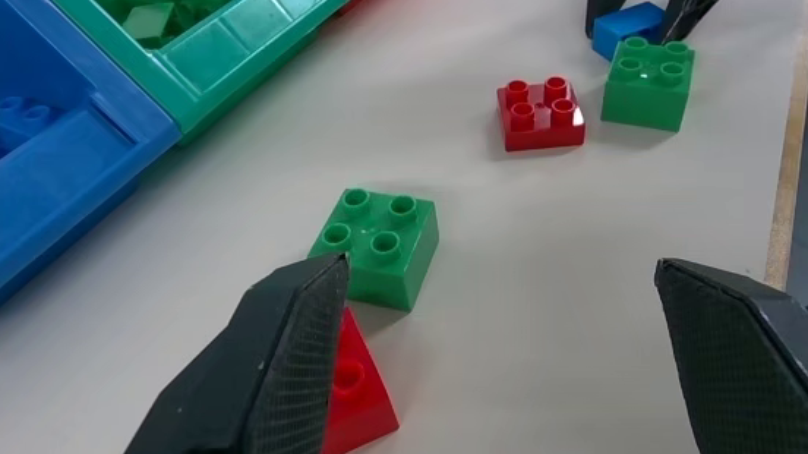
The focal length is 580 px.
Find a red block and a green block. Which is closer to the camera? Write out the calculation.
Red block: pixel (539, 113), depth ≈ 23.3 cm
Green block: pixel (390, 236), depth ≈ 18.0 cm
Compare the depths: 18.0 < 23.3
Closer to the camera: green block
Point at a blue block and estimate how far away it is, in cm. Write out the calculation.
Location: (640, 21)
Endpoints: (591, 43), (662, 19)
Apparent size = √((662 − 591)² + (43 − 19)²) = 75 px
Actual size ≈ 3.3 cm
Distance = focal length × actual size ÷ apparent size = 580 × 3.3 ÷ 75 = 25.5 cm
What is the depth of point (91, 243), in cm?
21.5
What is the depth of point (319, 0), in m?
0.268
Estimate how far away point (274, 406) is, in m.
0.066
